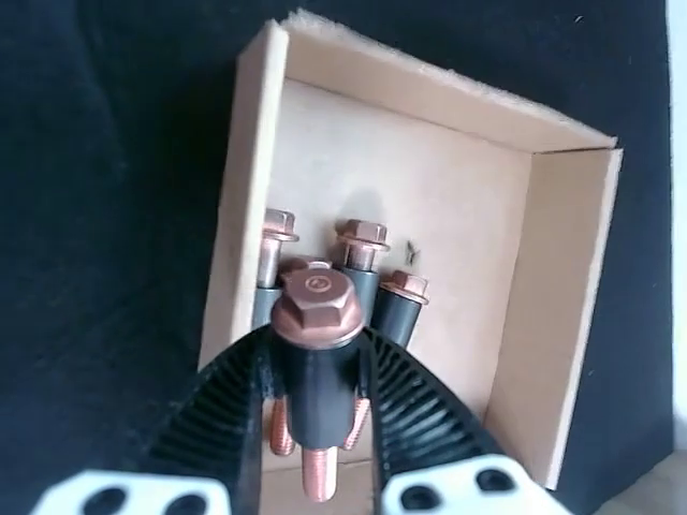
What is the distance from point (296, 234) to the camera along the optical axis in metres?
0.203

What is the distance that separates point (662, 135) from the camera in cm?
33.1

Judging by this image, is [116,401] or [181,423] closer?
[181,423]

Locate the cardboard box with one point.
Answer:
(559, 290)

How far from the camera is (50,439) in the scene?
16.9 centimetres

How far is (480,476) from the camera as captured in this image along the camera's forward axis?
0.262ft

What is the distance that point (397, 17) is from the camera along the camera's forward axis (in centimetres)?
22.9

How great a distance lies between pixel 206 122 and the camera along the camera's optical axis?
0.611ft

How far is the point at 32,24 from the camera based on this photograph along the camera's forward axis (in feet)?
0.506

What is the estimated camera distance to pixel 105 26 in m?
0.165

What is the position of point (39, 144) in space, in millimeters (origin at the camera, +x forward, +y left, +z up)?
(158, 97, 34)

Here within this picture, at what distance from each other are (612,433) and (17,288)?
0.383 m

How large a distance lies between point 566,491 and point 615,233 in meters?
0.179

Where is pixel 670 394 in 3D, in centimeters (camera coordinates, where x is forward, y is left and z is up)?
(37.1, -25.3, -11.0)

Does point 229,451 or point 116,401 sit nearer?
point 229,451

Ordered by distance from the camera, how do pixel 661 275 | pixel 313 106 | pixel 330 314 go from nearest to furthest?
1. pixel 330 314
2. pixel 313 106
3. pixel 661 275

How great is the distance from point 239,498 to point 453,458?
0.036 meters

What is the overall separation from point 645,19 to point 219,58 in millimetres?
284
